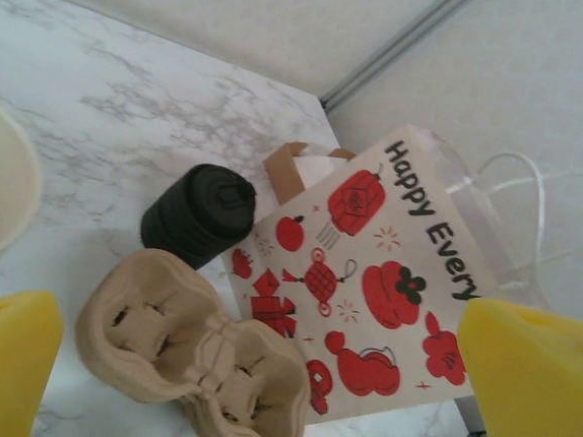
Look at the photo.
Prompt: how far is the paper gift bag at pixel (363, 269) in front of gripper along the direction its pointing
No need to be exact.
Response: 21 cm.

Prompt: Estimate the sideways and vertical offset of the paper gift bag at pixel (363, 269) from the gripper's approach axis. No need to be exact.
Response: Right: 9 cm and down: 16 cm.

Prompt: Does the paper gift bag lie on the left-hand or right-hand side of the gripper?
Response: Right.

